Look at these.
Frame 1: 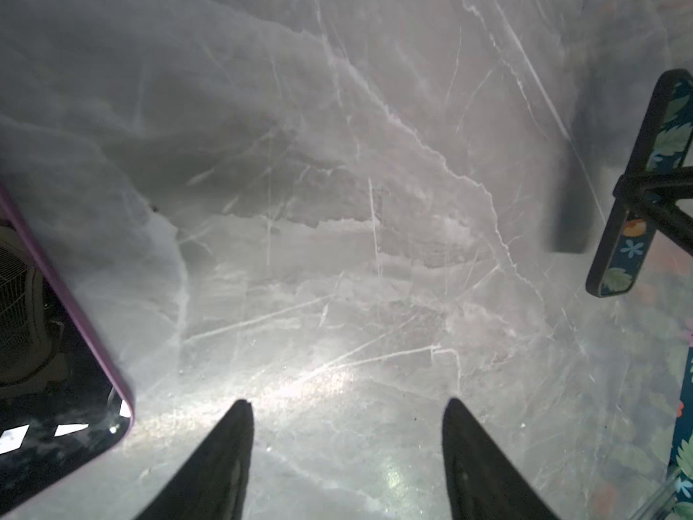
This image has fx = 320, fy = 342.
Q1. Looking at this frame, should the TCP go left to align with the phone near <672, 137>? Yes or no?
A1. No.

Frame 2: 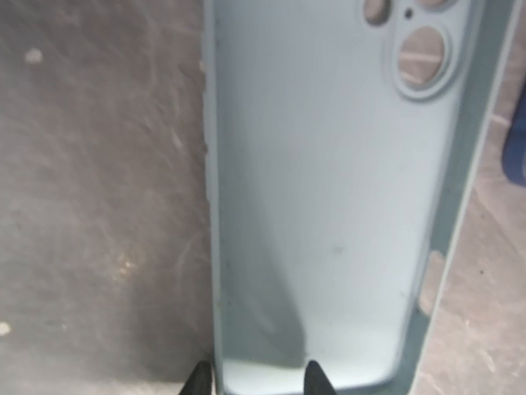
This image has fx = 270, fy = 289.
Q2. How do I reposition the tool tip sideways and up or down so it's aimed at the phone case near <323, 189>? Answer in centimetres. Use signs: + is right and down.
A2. [+2.1, -5.9]

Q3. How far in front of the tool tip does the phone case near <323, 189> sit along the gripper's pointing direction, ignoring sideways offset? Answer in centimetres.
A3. 1.8

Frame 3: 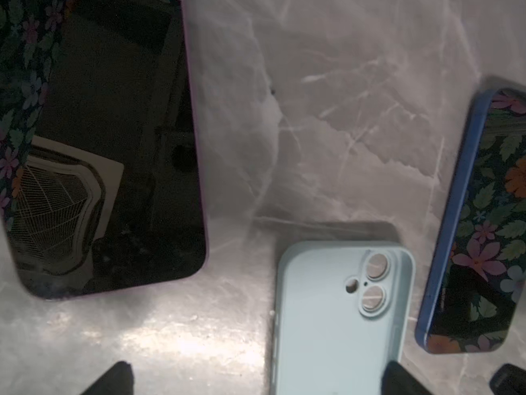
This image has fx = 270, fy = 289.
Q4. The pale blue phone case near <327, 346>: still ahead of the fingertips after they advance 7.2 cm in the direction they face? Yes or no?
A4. No.

